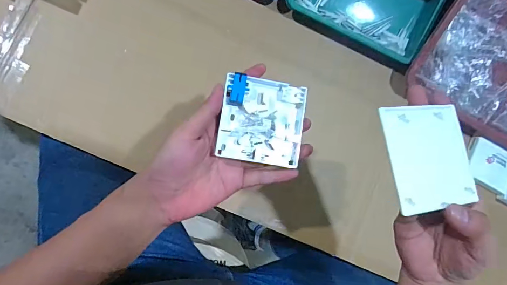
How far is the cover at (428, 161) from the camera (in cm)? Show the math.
Edges: (416, 105), (440, 210)
Actual span ≈ 8.9 cm
Span in pixels = sqrt((440 - 416)^2 + (210 - 105)^2) = 108 px
Focal length ≈ 340 px
Distance = focal length * actual span / span in pixels = 340 * 8.9 / 108 = 28.0 cm
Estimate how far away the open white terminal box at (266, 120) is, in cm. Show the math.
Edges: (270, 79), (256, 163)
Actual span ≈ 8.9 cm
Span in pixels = sqrt((270 - 256)^2 + (163 - 79)^2) = 85 px
Distance = focal length * actual span / span in pixels = 340 * 8.9 / 85 = 35.6 cm
